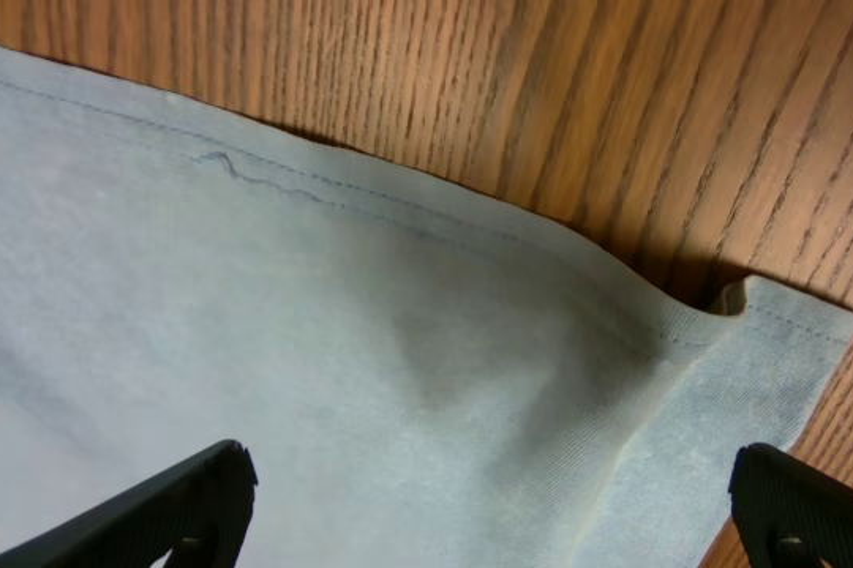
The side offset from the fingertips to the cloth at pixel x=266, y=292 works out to 0.069 meters to the left.
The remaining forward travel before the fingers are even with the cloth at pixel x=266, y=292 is 0.068 meters.
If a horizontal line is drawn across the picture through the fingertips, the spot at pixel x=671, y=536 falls below it.
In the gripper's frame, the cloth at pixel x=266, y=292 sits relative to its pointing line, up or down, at 0.003 meters up.
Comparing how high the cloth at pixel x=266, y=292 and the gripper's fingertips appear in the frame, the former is higher.
